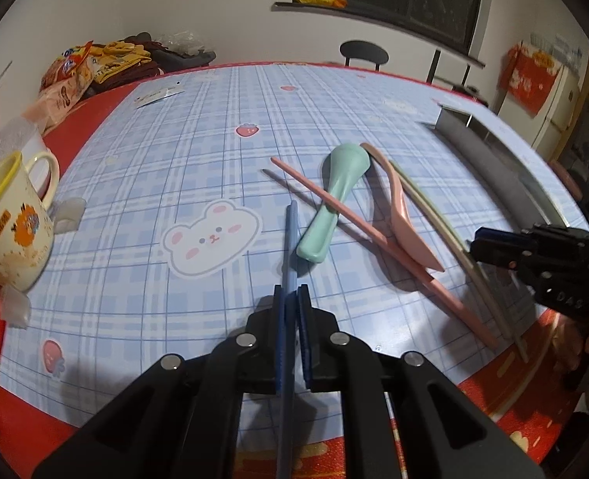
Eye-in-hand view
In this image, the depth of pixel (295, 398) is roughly 99 mm.
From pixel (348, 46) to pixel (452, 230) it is 1155 mm.
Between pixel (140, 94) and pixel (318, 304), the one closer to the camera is pixel (318, 304).
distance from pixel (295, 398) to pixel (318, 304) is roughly 54 mm
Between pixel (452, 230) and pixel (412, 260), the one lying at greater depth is pixel (452, 230).
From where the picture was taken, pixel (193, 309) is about 122 mm away.
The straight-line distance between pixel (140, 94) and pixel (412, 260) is 503 mm.
